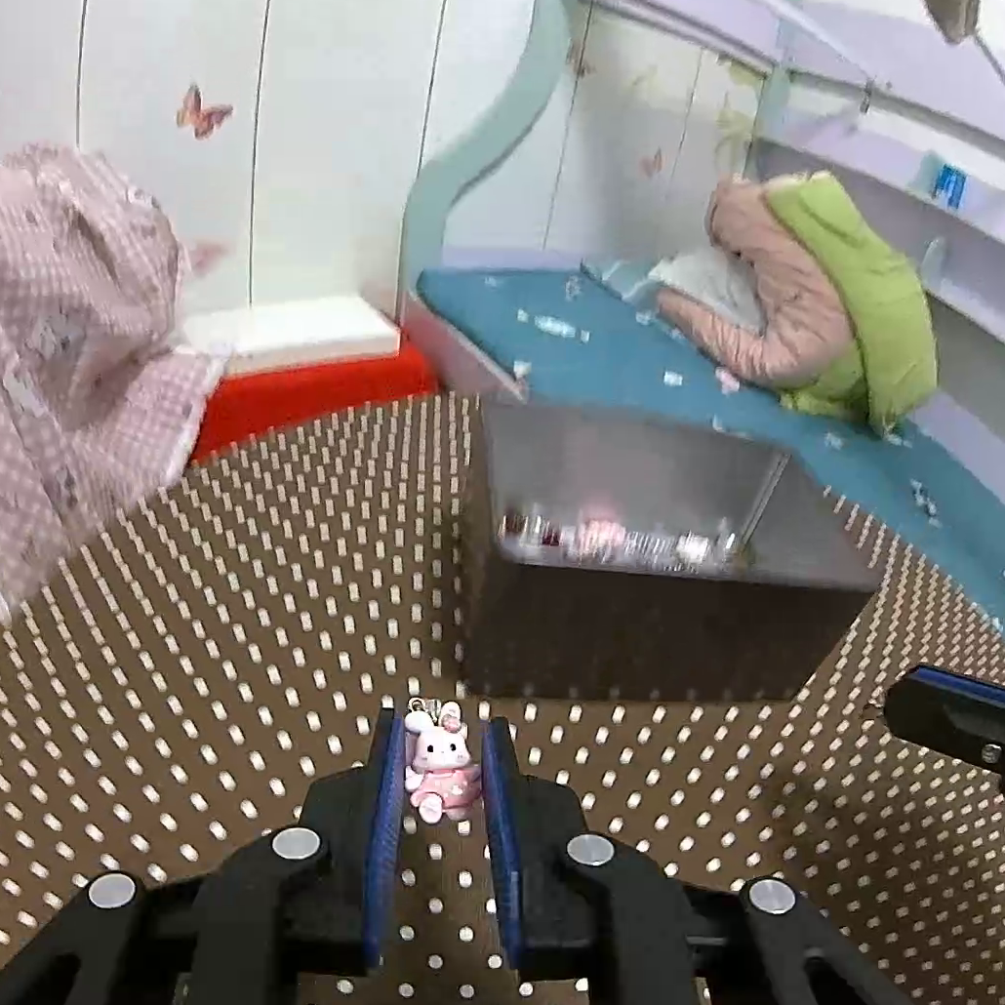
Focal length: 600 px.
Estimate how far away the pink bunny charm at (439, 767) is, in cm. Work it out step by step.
Actual span ≈ 2.1 cm
Edge pixels: (433, 719), (447, 816)
Span in the image = √((447 - 433)² + (816 - 719)²) = 98 px
Distance from the camera = focal length × actual span / span in the image = 600 × 2.1 / 98 = 12.9 cm
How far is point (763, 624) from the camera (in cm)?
18.0
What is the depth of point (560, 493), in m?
0.256
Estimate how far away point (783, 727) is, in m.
0.207
